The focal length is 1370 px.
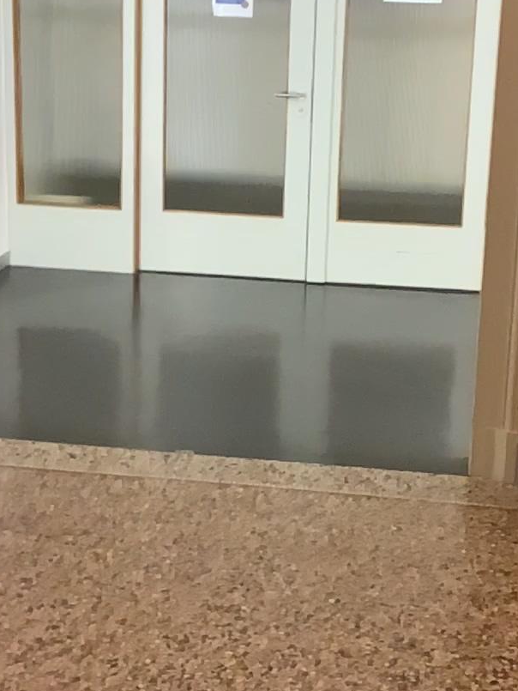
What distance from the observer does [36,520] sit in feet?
13.0

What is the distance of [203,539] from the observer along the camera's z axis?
12.7 feet

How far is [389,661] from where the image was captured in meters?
3.20

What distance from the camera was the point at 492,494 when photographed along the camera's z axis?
14.0 feet

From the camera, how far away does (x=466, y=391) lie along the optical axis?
453 centimetres

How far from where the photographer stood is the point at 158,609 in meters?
3.43

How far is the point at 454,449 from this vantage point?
463 cm
